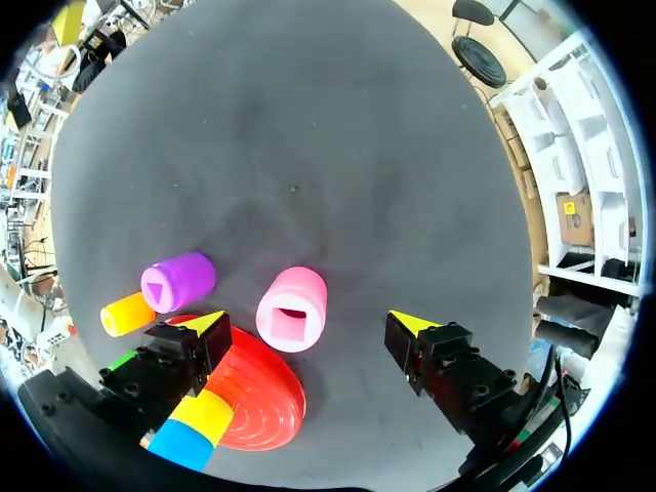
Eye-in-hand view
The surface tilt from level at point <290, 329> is 21°.
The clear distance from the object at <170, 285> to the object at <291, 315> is 5.1 cm.
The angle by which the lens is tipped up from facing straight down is 4°.
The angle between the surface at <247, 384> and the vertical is 86°.
